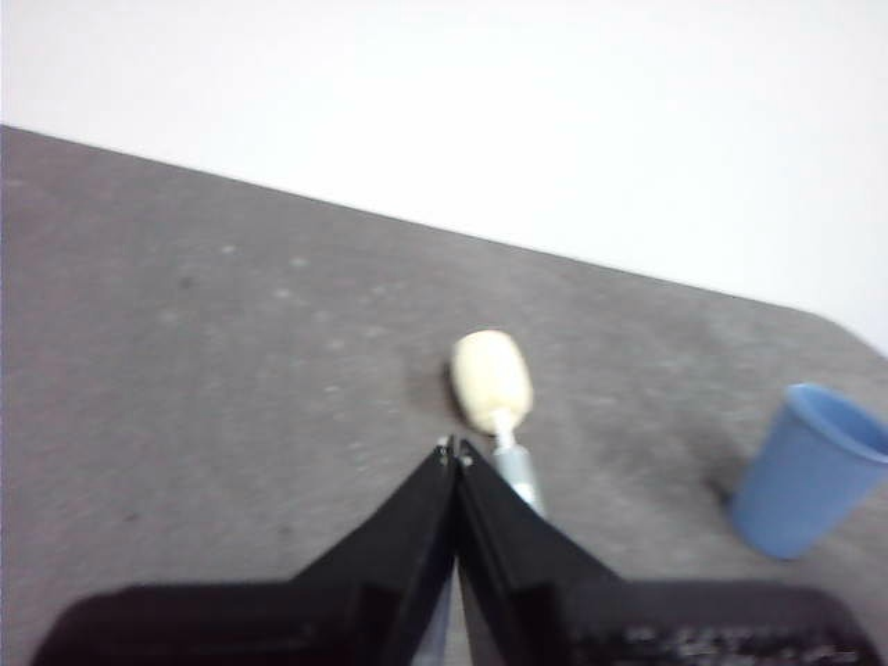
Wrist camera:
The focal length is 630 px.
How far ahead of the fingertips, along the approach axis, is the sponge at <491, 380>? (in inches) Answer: 12.1 inches in the pointing direction.
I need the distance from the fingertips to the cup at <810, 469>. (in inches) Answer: Distance is 15.1 inches.
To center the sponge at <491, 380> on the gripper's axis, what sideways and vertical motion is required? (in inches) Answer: Go 1.0 inches to the right and 4.7 inches down.
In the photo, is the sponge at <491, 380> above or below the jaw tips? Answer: In the photo, the sponge at <491, 380> is above the jaw tips.
